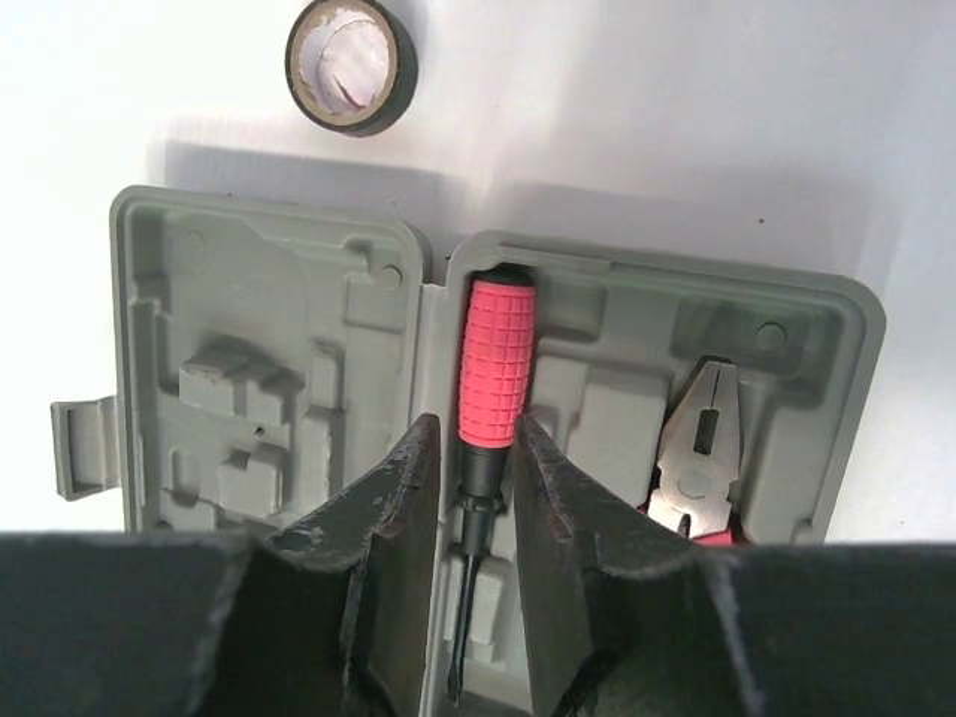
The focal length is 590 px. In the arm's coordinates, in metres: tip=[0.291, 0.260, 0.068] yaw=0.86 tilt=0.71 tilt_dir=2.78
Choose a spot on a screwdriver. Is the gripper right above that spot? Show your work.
Screwdriver: pixel (499, 327)
Spot straight below the gripper: (507, 387)
Error right in the image ≈ -0.003 m
Error up in the image ≈ 0.019 m
Image right, in the arm's axes = (cos(yaw), sin(yaw)) = (cos(0.86), sin(0.86)) = (0.652, 0.758)
Image up, in the arm's axes = (-sin(yaw), cos(yaw)) = (-0.758, 0.652)
Move = error right · image right + error up · image up = -0.003 · (0.652, 0.758) + 0.019 · (-0.758, 0.652) = (-0.016, 0.010) m
Target = tip + move = (0.291, 0.260) + (-0.016, 0.010) = (0.275, 0.270) m
Length of the move = √((-0.016)² + 0.010²) = 0.019 m
Lined up (within 0.02 m)? 0.019 < 0.02, so yes
